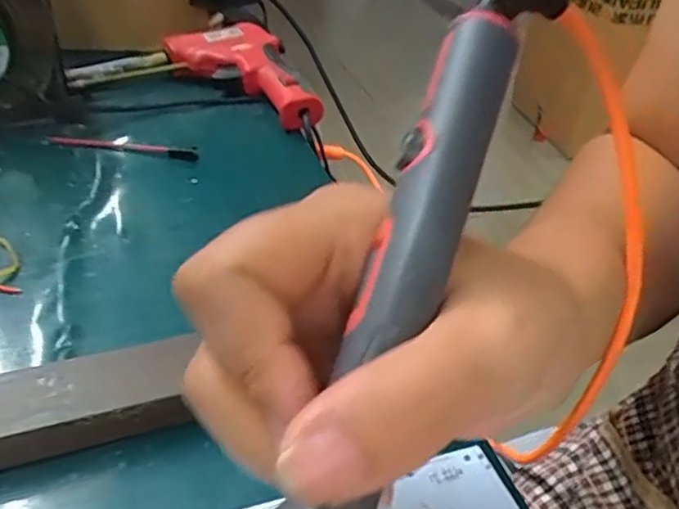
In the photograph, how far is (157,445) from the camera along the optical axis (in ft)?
0.82

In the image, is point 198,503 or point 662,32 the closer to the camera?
point 198,503

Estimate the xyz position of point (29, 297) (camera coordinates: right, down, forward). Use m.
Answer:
(-0.149, 0.021, 0.315)

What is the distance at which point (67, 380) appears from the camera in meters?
0.25

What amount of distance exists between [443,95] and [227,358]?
80 mm

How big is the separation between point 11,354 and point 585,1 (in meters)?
1.91

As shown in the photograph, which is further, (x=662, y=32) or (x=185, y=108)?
(x=185, y=108)

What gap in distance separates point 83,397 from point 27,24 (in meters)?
0.38

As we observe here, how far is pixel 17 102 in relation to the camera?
1.418ft

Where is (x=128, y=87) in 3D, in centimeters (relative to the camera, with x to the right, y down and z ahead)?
(-16.0, -12.6, 49.5)

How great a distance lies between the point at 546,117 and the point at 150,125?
1.93 metres

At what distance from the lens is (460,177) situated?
0.15 metres

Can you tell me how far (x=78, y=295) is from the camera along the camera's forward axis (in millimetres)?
318

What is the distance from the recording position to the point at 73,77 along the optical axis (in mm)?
488

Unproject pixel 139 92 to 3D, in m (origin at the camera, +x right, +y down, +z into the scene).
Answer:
(-0.151, -0.122, 0.492)

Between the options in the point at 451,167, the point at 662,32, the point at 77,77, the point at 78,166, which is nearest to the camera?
the point at 451,167

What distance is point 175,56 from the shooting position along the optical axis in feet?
1.71

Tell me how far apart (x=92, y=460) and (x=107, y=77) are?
34.5 cm

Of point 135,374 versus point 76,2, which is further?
point 76,2

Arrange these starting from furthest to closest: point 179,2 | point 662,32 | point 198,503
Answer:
1. point 179,2
2. point 662,32
3. point 198,503

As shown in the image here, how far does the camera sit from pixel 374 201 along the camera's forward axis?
0.16m

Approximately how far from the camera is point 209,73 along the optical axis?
0.52 m

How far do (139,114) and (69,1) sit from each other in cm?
12.1
